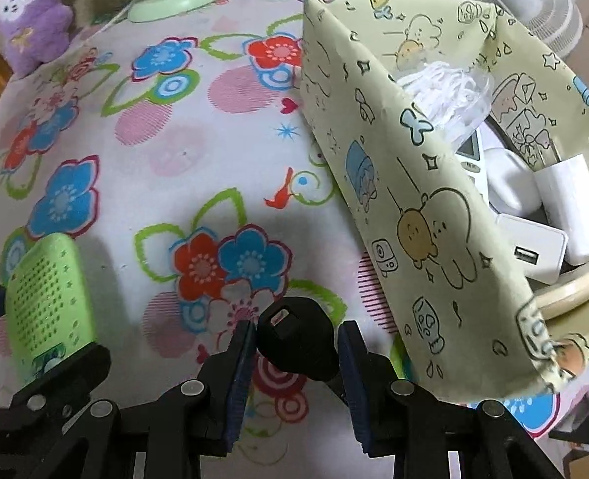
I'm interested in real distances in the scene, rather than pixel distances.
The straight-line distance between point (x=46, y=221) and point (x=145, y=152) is 0.103m.
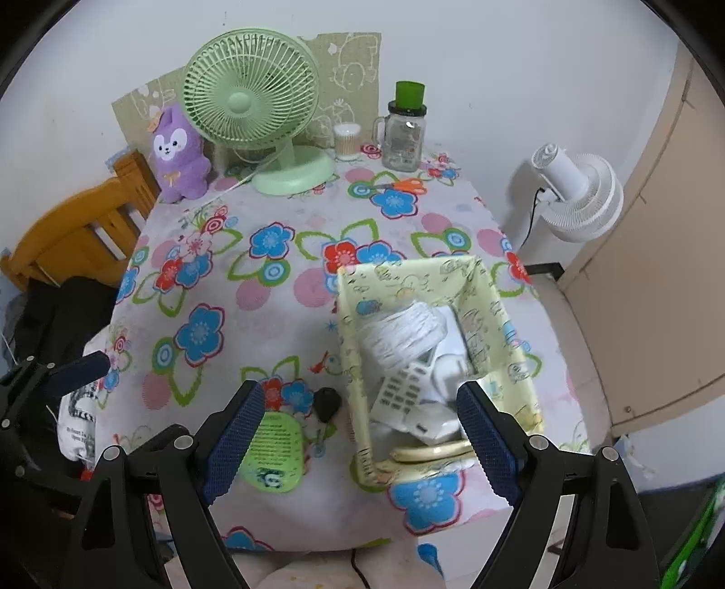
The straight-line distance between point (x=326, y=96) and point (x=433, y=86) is 0.239m.
